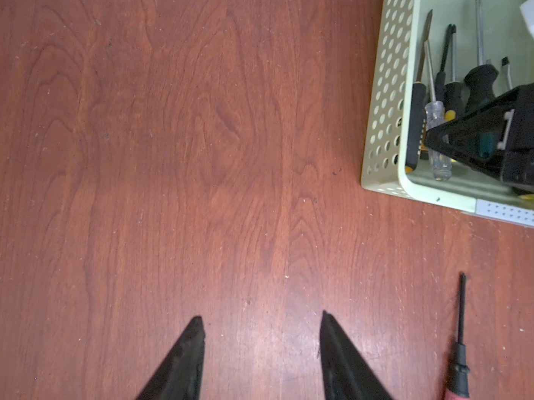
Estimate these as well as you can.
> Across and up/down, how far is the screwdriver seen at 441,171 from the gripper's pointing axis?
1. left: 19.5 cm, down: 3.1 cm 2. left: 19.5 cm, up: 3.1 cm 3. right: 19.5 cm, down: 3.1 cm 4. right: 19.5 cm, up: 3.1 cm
3. right: 19.5 cm, down: 3.1 cm
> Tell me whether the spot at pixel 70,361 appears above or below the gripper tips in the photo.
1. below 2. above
1. below
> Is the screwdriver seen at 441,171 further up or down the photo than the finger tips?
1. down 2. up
2. up
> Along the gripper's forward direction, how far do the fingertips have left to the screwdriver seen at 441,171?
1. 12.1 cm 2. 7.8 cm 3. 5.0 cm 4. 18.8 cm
4. 18.8 cm
